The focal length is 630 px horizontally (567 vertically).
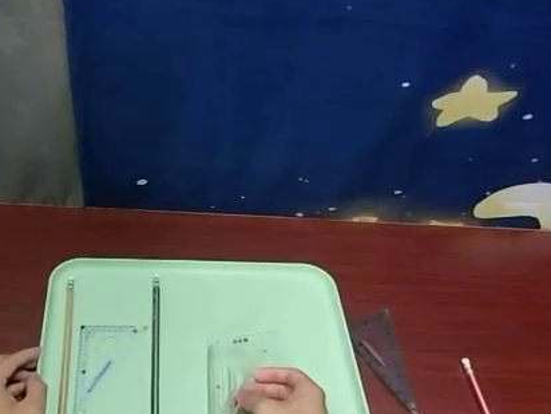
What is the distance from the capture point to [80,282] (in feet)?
2.083

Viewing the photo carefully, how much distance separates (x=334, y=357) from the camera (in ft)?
2.076

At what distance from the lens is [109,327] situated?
1.998 ft

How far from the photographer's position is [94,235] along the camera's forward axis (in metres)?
0.694

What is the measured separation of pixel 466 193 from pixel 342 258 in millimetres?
169

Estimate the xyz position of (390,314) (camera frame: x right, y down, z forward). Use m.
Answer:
(0.117, 0.125, 0.693)

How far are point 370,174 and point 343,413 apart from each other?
0.930 feet

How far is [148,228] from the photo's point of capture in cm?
71.6

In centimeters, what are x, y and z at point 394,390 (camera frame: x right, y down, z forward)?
(11.1, 19.4, 63.3)

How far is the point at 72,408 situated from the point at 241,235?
284mm

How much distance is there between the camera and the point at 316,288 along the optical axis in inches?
27.13

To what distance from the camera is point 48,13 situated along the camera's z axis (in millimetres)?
511

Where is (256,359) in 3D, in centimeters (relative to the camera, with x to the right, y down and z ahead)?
(-1.9, 15.7, 59.7)

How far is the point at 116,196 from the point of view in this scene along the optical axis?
71.0cm

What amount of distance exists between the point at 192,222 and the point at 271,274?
121 millimetres

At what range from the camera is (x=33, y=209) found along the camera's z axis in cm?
69.7

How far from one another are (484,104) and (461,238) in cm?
22.0
